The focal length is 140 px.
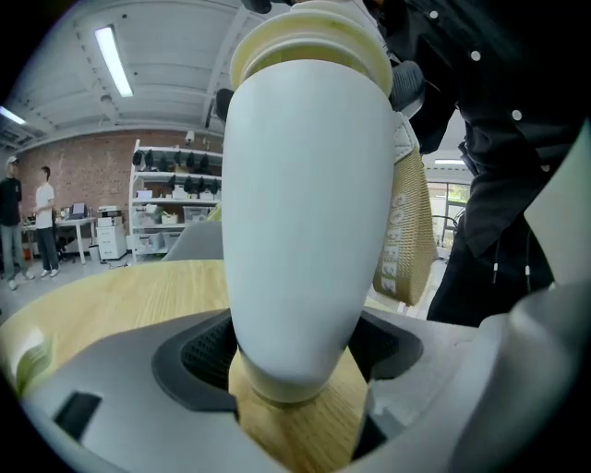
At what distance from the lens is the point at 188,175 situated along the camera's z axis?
189.9 centimetres

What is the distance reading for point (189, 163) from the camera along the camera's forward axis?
190.1 centimetres

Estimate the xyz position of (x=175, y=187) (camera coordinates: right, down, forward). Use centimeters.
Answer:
(-195.4, -80.8, 181.2)

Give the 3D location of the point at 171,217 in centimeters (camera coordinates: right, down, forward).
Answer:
(-208.1, -33.1, 188.6)

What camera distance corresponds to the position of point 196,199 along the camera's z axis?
2107 mm

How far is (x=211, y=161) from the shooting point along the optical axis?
2.25m

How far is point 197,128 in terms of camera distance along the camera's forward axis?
216.5cm

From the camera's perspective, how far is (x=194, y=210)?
6.901 ft

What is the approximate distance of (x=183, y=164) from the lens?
184.9 cm

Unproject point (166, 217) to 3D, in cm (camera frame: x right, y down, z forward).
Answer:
(-214.0, -32.8, 183.4)

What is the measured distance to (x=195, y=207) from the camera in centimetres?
209.6

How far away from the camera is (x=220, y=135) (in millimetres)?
2482

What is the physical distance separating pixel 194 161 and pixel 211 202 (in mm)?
810

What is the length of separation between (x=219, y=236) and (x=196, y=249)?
12.9 centimetres
